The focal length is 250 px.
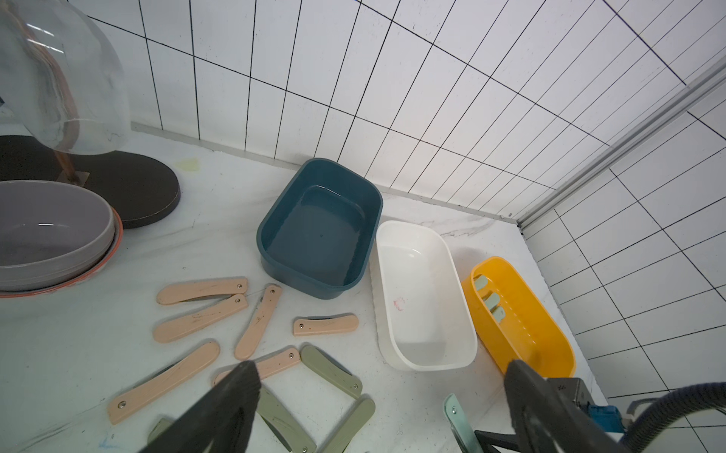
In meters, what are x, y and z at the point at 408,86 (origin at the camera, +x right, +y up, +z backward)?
(0.061, 0.249, -0.477)

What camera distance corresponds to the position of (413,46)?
429 millimetres

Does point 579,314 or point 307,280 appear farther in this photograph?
point 579,314

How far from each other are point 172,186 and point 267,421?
0.33 meters

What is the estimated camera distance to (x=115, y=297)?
29.7 cm

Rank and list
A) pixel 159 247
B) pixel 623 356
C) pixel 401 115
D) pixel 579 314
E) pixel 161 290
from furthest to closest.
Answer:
pixel 579 314 → pixel 623 356 → pixel 401 115 → pixel 159 247 → pixel 161 290

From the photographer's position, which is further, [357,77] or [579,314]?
[579,314]

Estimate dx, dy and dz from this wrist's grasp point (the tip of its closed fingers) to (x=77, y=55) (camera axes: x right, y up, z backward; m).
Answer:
(-0.208, 0.163, -0.083)

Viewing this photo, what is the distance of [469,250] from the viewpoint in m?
0.64

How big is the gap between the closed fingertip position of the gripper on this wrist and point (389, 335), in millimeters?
278

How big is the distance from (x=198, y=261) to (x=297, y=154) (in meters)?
0.29

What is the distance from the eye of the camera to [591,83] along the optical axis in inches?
20.73

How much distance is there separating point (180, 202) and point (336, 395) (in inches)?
13.94

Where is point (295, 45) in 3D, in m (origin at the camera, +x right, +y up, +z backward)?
(-0.128, 0.271, -0.403)

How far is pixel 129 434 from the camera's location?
0.25 m

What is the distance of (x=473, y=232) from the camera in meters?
0.69

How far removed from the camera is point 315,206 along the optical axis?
495 millimetres

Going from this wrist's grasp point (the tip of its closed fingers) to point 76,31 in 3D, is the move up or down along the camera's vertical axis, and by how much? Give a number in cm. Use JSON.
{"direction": "up", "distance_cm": 17.5}

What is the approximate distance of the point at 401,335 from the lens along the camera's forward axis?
16.95 inches

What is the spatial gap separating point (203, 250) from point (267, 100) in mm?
268

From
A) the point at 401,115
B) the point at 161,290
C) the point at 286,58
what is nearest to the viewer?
the point at 161,290

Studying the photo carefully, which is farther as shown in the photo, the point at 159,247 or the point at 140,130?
the point at 140,130

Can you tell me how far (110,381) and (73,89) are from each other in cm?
25.8

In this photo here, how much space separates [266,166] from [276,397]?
0.38 metres

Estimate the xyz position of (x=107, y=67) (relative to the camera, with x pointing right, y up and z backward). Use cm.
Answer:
(-20.4, 11.5, -19.4)

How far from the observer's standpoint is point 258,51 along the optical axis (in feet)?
1.32

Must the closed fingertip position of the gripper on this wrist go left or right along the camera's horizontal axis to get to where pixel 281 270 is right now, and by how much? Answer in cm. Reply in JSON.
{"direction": "left", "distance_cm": 12.8}
